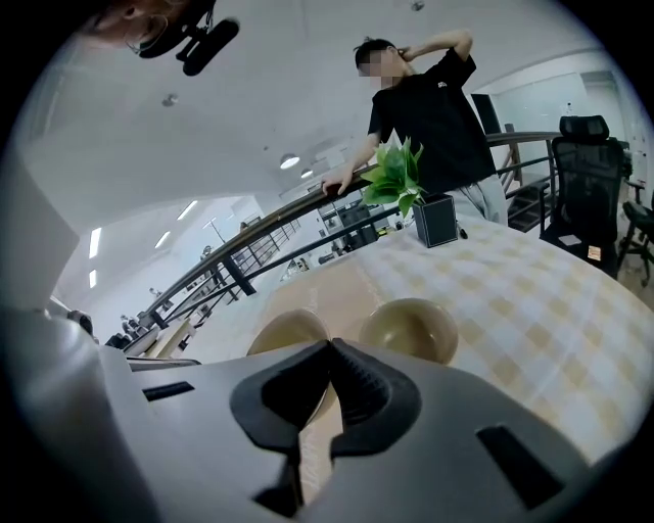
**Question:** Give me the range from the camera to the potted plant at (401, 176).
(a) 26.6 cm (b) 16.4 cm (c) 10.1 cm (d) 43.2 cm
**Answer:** a

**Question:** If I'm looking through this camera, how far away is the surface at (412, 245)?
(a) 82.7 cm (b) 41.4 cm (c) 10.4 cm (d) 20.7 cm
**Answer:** b

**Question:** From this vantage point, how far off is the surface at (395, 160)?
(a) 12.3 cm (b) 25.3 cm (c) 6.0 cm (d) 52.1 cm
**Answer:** b

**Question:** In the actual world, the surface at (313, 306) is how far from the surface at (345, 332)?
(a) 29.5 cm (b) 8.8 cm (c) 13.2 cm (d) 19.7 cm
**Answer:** c

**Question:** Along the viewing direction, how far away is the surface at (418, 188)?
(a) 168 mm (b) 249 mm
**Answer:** b

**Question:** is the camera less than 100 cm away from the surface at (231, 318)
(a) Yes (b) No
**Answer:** a

